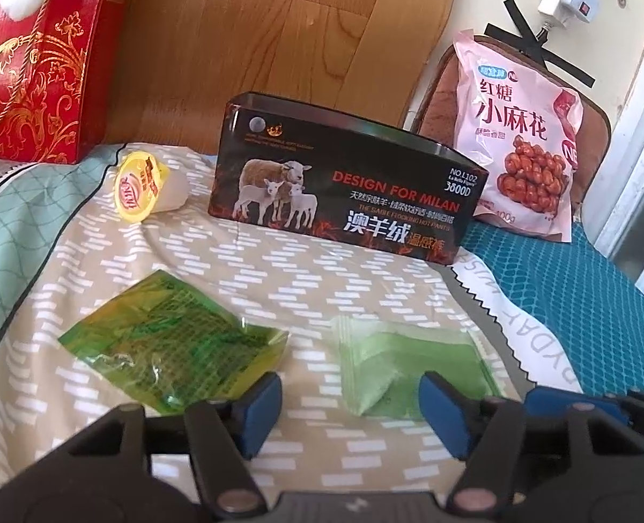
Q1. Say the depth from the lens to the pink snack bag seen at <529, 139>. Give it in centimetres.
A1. Looks like 40.4 cm.

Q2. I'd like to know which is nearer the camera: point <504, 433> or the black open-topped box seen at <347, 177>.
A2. That's point <504, 433>.

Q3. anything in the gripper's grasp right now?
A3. No, nothing looks grasped; the jaws are open.

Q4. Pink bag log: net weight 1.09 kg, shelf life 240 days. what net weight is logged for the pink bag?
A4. The logged net weight is 1.09 kg.

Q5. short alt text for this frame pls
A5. Open gripper facing packaged items on patterned bedding

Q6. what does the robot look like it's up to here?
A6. It seems to be getting ready to pick up one of the small packets on the patterned cloth.

